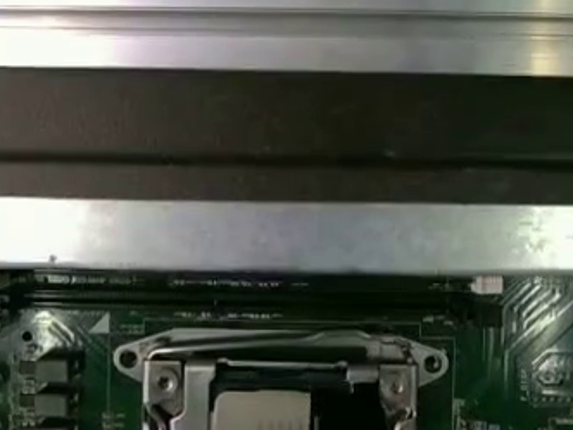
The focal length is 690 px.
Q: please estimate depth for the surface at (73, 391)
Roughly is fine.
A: 22 cm
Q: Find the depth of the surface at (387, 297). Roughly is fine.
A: 21 cm
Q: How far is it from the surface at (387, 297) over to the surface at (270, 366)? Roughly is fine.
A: 4 cm
